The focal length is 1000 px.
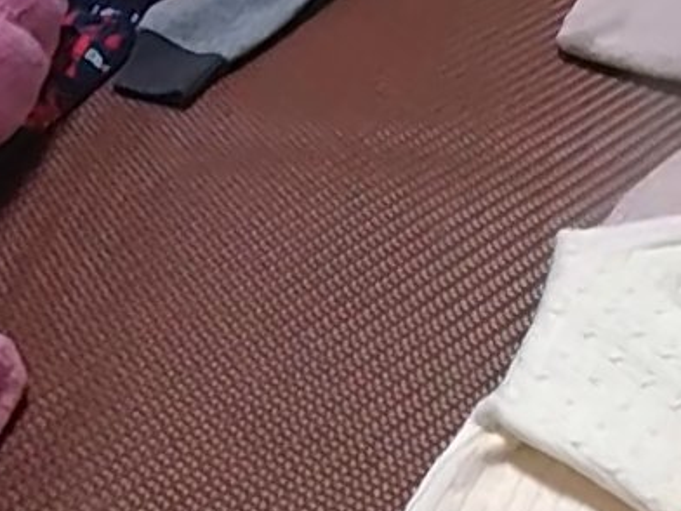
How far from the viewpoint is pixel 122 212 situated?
0.721m

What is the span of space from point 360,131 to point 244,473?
0.957 feet

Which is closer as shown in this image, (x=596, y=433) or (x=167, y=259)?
(x=596, y=433)

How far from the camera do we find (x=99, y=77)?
81.6cm

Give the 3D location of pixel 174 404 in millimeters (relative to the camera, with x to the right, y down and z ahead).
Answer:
(-97, 87, 606)

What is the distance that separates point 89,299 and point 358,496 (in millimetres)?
231

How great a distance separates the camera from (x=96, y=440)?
594 mm

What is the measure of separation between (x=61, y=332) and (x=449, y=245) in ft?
0.834

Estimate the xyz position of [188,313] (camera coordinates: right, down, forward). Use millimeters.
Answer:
(-96, 37, 654)

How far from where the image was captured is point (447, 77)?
0.778 metres

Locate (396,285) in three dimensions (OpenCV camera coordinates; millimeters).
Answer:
(37, 20, 649)

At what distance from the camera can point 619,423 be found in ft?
1.724

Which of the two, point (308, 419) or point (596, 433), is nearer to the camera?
point (596, 433)

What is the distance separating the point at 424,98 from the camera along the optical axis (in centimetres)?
76.5

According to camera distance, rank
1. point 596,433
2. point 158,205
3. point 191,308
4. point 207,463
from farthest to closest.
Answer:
point 158,205 > point 191,308 > point 207,463 > point 596,433

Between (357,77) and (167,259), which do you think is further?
(357,77)

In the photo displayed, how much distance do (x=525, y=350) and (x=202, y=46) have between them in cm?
40.2

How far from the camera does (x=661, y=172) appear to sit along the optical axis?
673 mm

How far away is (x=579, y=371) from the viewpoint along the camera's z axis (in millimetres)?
548

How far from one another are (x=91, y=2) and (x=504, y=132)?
367mm

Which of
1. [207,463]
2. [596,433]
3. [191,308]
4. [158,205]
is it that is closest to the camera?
[596,433]

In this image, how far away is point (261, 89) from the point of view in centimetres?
79.8

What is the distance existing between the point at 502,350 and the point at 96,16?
17.92 inches
